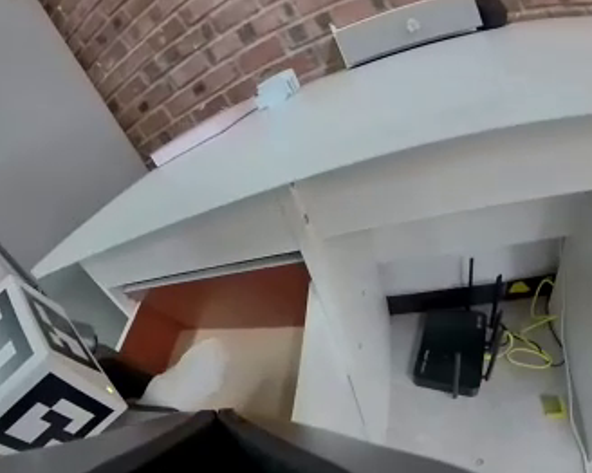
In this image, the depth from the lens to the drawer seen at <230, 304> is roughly 32.8 cm.
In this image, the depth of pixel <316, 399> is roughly 21.2 cm.
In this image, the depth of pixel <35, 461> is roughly 3.6 cm.
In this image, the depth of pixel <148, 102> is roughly 68.7 cm.
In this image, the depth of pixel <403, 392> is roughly 70.6 cm.
